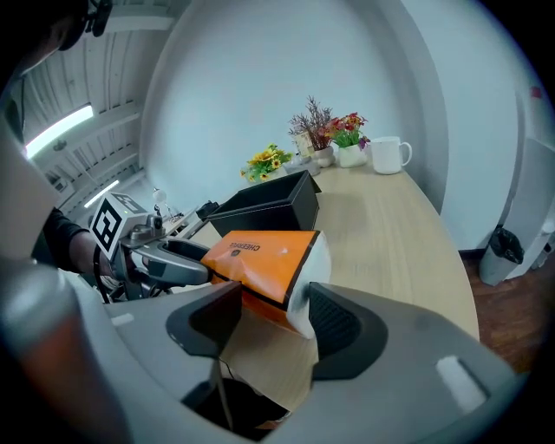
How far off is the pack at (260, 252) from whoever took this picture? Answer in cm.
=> 11.0
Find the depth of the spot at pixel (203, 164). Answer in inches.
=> 57.6
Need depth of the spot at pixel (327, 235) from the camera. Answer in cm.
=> 21.2
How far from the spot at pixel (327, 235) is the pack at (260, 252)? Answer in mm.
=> 143
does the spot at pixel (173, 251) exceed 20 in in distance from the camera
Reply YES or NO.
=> NO
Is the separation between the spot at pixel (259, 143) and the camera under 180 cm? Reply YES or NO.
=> YES
